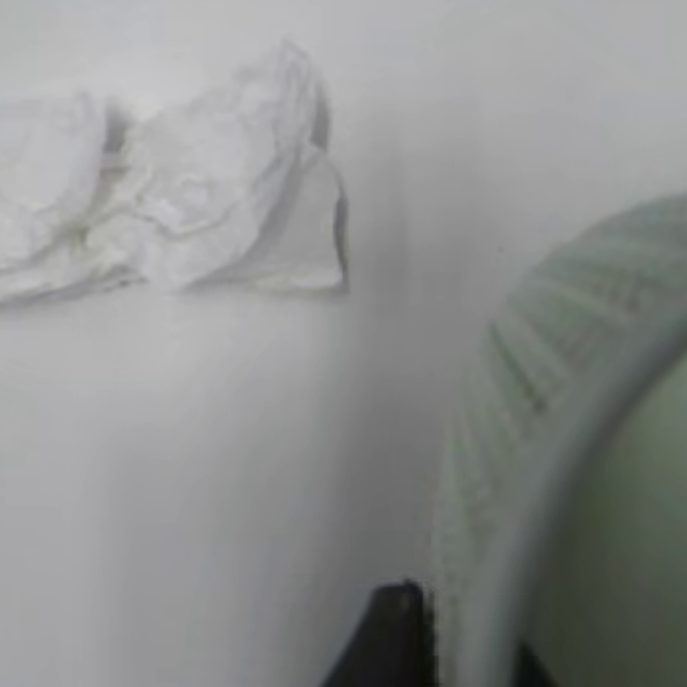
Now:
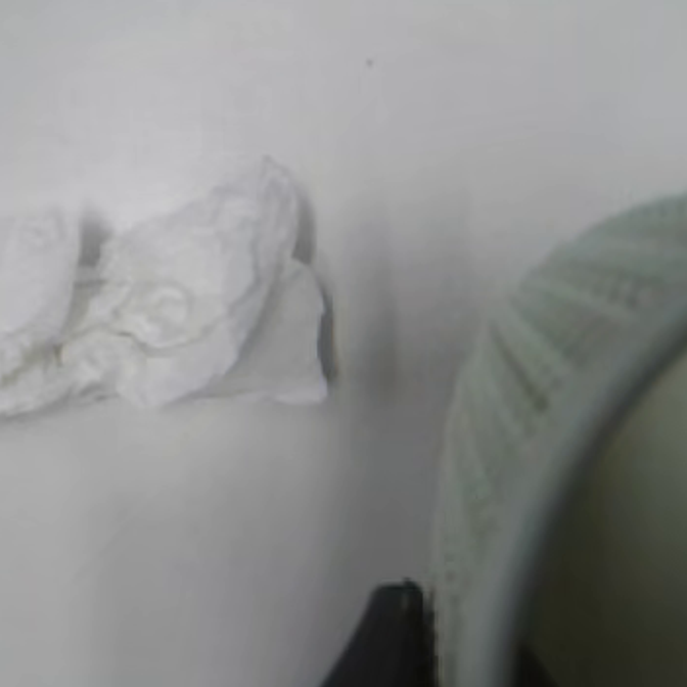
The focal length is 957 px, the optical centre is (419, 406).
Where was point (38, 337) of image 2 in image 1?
[66, 215]
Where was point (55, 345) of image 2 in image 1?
[80, 229]
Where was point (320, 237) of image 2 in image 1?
[336, 123]
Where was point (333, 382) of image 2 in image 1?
[348, 268]
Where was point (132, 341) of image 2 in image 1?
[154, 225]
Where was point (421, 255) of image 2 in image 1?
[433, 148]
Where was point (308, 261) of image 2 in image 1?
[324, 146]
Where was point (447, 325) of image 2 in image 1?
[457, 218]
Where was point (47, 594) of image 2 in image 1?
[73, 470]
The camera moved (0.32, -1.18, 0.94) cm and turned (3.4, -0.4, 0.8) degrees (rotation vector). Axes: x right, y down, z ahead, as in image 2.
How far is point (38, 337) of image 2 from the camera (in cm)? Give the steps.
Match in image 1: (66, 215)
Lens distortion: small
With the camera's turn undone = (66, 215) rotated by (-3.4, 0.4, -0.8) degrees = (75, 279)
Parallax in y = 279 - 337 = -58 px
Pixels from centre = 279 - 406 = -127 px
Depth = (focal length × move down - pixels from centre × move ahead) / parallax = (957 × (-1.18) - (-127) × 0.94) / (-58) = (-1129.26 - (-119.38)) / (-58) = -1009.88 / (-58) = 17.4 cm
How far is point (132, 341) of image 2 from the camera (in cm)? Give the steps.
Match in image 1: (154, 225)
Lens distortion: small
With the camera's turn undone = (154, 225) rotated by (-3.4, 0.4, -0.8) degrees = (162, 287)
Parallax in y = 287 - 341 = -54 px
Pixels from centre = 287 - 406 = -119 px
Depth = (focal length × move down - pixels from centre × move ahead) / parallax = (957 × (-1.18) - (-119) × 0.94) / (-54) = (-1129.26 - (-111.86)) / (-54) = -1017.4 / (-54) = 18.8 cm
